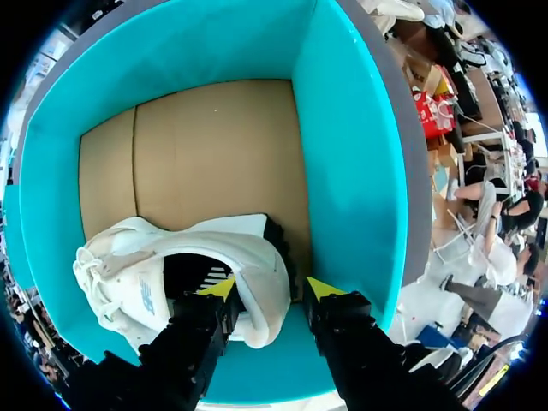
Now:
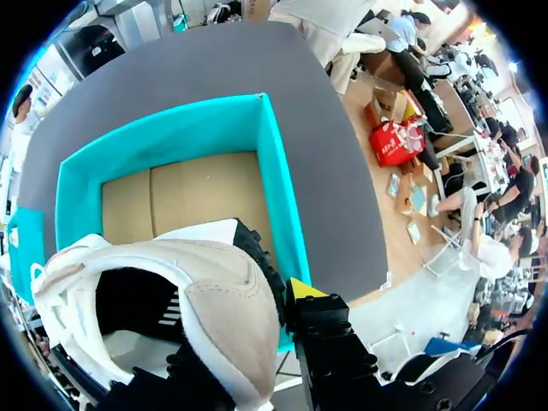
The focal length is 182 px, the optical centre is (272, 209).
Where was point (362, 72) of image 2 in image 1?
[393, 38]
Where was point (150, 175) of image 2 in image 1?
[135, 115]
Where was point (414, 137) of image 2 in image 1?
[445, 115]
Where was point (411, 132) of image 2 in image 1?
[442, 108]
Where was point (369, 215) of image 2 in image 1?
[422, 191]
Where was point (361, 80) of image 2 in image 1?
[392, 46]
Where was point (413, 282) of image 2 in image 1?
hidden
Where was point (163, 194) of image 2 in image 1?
[149, 140]
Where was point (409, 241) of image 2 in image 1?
hidden
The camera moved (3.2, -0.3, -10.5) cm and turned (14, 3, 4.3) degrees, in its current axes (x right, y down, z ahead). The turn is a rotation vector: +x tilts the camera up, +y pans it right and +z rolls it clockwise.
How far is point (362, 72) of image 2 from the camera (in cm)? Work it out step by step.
In image 1: (393, 38)
Lens distortion: too large to triangulate
Estimated depth ≈ 148.5 cm
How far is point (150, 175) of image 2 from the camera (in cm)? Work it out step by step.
In image 1: (135, 115)
Lens distortion: too large to triangulate
Estimated depth ≈ 28.5 cm
